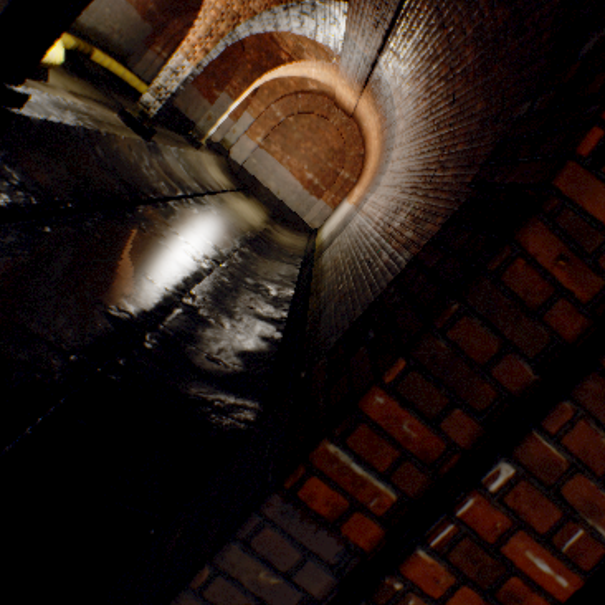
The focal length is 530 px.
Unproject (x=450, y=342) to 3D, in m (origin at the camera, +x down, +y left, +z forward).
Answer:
(0.10, -0.37, 1.30)

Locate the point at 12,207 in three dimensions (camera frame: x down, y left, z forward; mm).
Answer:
(-949, 2803, 5292)

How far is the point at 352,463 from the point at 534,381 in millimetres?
502

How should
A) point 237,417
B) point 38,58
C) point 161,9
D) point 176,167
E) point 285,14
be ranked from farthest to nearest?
point 161,9, point 176,167, point 285,14, point 38,58, point 237,417

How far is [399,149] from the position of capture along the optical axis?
10370 millimetres

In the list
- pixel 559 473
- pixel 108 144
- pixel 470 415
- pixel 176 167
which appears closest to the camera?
pixel 559 473

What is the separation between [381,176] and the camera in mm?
12238

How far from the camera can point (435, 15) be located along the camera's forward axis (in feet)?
19.8

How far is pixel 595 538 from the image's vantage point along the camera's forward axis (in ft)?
4.02

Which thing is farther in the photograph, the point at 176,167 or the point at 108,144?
the point at 176,167

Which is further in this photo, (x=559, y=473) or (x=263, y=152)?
(x=263, y=152)

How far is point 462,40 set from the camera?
547 centimetres

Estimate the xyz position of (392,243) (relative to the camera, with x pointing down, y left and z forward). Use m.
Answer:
(-0.71, -1.07, 6.13)

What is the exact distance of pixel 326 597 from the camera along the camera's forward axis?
4.73ft

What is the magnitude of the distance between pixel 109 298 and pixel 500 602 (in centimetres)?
496

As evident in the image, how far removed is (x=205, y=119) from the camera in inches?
616

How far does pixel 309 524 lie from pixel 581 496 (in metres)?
0.66

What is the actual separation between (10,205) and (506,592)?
17.9ft

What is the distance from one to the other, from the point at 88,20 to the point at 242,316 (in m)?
13.5

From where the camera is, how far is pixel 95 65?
16630 millimetres

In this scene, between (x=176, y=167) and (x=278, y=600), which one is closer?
(x=278, y=600)

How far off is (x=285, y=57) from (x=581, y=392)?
49.9 ft

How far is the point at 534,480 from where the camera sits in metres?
1.20
